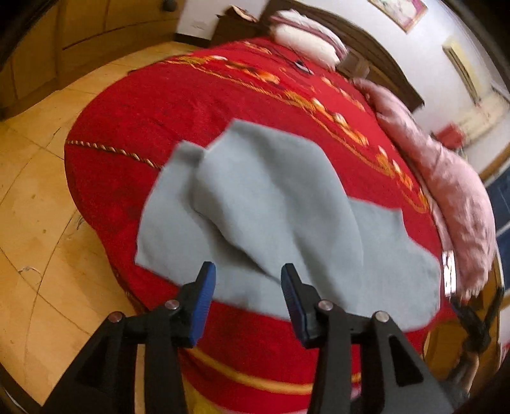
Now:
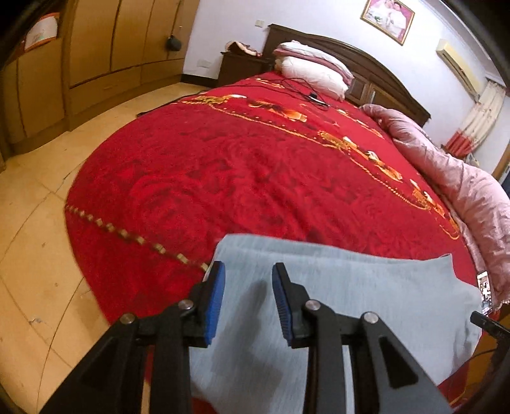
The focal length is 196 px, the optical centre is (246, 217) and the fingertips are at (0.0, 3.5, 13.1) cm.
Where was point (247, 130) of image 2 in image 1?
[217, 85]
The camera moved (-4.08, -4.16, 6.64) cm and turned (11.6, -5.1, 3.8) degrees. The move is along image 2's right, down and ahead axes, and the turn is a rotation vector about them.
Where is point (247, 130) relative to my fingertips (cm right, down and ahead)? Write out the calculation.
Match in image 1: (217, 85)
Lens distortion: too large to triangulate
Depth by eye ≈ 28.1 cm
Right of the camera ≈ 0.2 cm
Down from the camera ≈ -13.4 cm
Offset = (right, down, depth) - fingertips = (0.2, -13.4, 28.1) - (0.0, 3.5, 13.1) = (0.2, -16.9, 15.0) cm
Would the fingertips close on that exact spot? no
